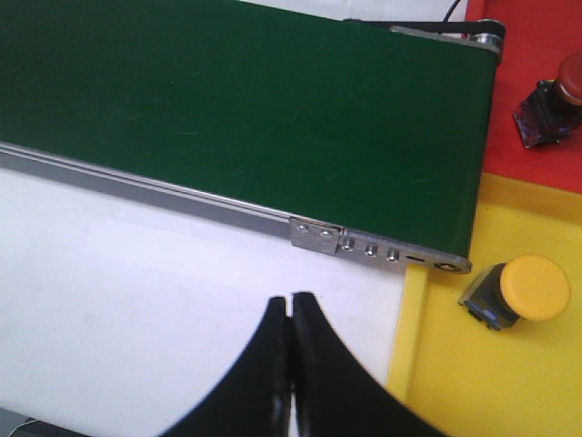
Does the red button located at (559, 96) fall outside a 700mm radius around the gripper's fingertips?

No

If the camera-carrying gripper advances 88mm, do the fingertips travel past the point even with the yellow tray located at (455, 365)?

No

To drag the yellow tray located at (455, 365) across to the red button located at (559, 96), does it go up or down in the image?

Up

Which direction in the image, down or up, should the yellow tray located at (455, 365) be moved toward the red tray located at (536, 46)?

Up

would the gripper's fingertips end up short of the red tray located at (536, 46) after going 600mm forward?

No

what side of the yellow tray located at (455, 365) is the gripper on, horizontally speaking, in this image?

Left

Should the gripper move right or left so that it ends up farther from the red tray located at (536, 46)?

Left

